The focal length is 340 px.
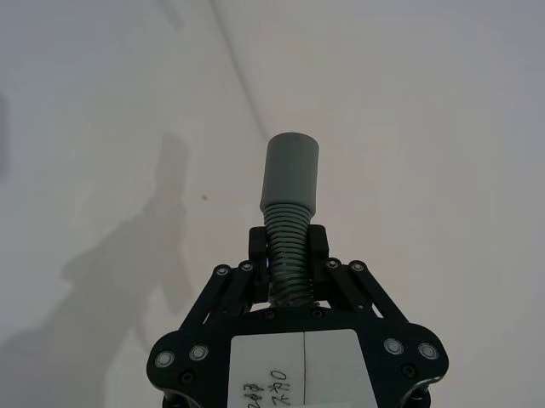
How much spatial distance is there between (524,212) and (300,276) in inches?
12.98

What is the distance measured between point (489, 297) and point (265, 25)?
0.392 metres

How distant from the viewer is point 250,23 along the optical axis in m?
0.339

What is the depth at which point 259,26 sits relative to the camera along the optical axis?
34.5 centimetres

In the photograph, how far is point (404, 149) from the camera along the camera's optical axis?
374 mm

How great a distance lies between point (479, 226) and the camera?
1.193 ft

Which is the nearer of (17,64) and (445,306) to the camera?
(17,64)

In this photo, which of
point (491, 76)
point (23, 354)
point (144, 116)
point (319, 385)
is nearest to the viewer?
point (319, 385)

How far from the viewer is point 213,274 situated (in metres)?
0.146

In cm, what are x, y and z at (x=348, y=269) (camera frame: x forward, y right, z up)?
(14.8, 3.3, -2.9)

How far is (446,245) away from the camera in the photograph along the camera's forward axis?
380mm

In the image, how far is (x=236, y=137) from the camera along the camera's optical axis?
10.97 inches

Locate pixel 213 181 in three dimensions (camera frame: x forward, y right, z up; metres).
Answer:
(0.245, -0.045, 0.016)

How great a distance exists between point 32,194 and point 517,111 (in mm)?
432

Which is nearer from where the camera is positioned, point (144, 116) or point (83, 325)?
point (83, 325)

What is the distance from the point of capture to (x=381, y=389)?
0.094m

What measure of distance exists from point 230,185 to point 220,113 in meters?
0.063

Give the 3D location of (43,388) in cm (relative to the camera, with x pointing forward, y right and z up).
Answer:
(14.2, -9.9, -8.0)

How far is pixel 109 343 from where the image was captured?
0.164m

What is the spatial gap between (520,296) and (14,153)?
18.61 inches

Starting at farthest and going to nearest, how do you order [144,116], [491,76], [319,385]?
[491,76] > [144,116] > [319,385]

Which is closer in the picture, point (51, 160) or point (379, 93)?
point (51, 160)

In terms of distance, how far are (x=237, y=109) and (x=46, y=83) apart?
146 mm
